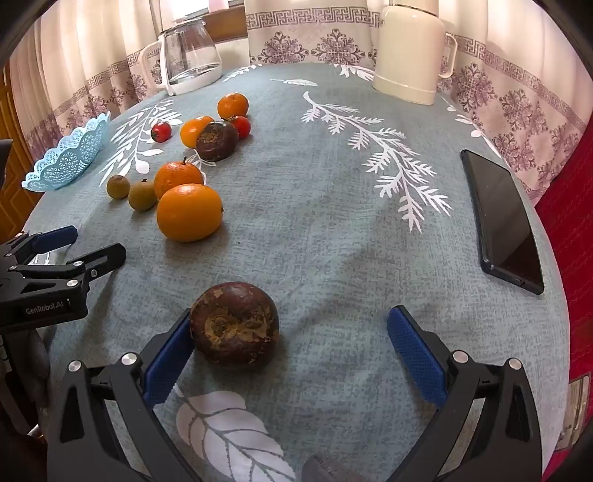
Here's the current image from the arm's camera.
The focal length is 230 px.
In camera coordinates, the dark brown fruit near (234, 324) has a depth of 8.6 centimetres.
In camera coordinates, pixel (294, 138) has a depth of 21.3 centimetres.
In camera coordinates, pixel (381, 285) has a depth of 11.8 centimetres.
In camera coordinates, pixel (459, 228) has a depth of 13.9 centimetres.
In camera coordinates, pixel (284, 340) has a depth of 10.3 centimetres.
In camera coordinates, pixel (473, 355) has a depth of 8.6 centimetres.
